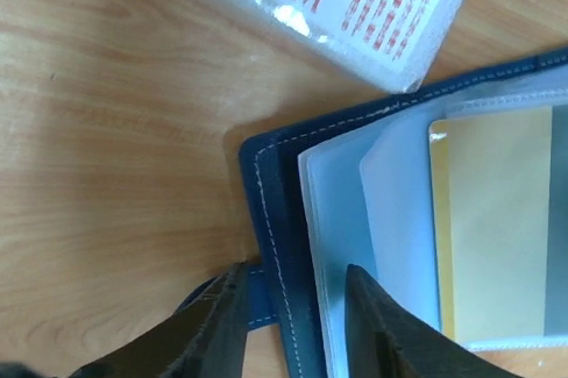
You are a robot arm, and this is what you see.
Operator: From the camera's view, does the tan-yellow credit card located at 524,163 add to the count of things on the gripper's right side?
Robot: yes
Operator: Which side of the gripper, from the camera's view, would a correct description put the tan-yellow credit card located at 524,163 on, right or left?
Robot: right
